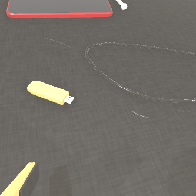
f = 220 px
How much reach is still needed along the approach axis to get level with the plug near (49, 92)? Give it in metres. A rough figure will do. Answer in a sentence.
Counting only the direction the gripper points, the plug near (49, 92) is ahead of the jaw tips by 0.07 metres.
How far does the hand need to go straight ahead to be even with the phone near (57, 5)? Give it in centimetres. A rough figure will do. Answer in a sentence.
The fingertips would come level with the phone near (57, 5) after a forward move of 22 centimetres.
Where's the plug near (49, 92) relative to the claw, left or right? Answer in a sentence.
To bring the tool in line with the plug near (49, 92), nudge it left.
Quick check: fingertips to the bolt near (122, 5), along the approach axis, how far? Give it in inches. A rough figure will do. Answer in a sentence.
In the gripper's forward direction, the gap from the tips to the bolt near (122, 5) measures 10 inches.
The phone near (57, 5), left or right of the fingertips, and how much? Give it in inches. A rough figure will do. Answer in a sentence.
Centering the tool tip on the phone near (57, 5) calls for a sideways translation of 3 inches left.
